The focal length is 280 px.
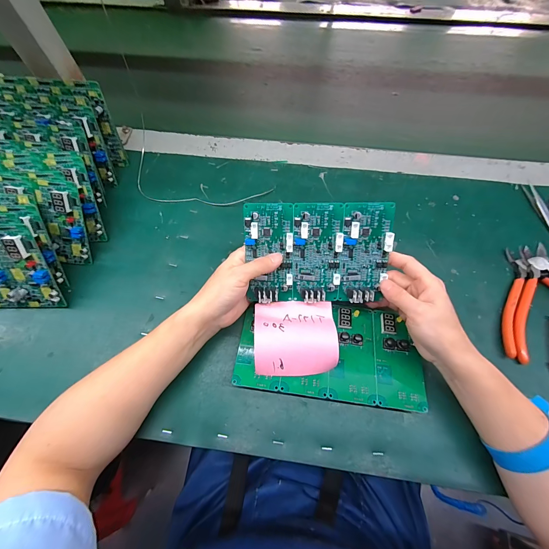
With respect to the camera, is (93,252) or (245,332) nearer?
(245,332)

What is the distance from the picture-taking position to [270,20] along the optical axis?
625mm

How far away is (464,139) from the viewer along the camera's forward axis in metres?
0.456

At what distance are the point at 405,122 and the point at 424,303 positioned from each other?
0.382m

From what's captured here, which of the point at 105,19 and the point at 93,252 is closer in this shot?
the point at 93,252

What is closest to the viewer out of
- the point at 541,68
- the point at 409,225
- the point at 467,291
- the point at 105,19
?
the point at 467,291

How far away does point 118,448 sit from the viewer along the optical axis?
0.861ft

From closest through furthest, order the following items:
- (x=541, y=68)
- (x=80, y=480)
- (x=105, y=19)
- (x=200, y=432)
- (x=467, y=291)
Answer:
(x=80, y=480) → (x=200, y=432) → (x=467, y=291) → (x=541, y=68) → (x=105, y=19)

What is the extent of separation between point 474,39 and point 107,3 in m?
0.814

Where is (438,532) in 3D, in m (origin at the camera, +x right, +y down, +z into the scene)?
(0.526, 0.827, 0.878)

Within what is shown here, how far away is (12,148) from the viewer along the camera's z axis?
14.03 inches

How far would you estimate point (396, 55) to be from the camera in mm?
566

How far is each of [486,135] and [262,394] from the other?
542mm

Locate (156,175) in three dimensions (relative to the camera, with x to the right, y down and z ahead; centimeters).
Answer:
(-18.3, -15.4, 43.5)

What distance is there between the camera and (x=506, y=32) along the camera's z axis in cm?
54.7

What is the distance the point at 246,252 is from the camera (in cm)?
29.1

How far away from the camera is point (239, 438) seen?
285 mm

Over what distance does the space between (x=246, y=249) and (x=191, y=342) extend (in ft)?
0.358

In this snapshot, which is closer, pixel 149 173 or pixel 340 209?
pixel 340 209

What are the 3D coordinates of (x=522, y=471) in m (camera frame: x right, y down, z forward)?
(0.208, 0.165, 0.229)

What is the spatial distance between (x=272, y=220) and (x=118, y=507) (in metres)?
1.023

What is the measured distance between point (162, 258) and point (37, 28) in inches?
11.78

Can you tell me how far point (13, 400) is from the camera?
1.005ft
